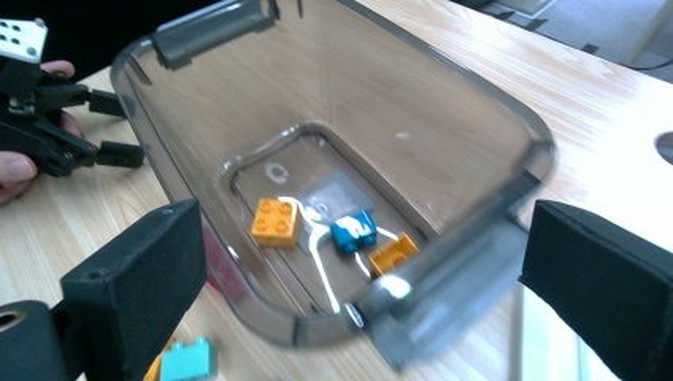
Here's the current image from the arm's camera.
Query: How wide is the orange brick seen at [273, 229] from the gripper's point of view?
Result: 3.4 centimetres
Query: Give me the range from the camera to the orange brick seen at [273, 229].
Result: 26.2 centimetres
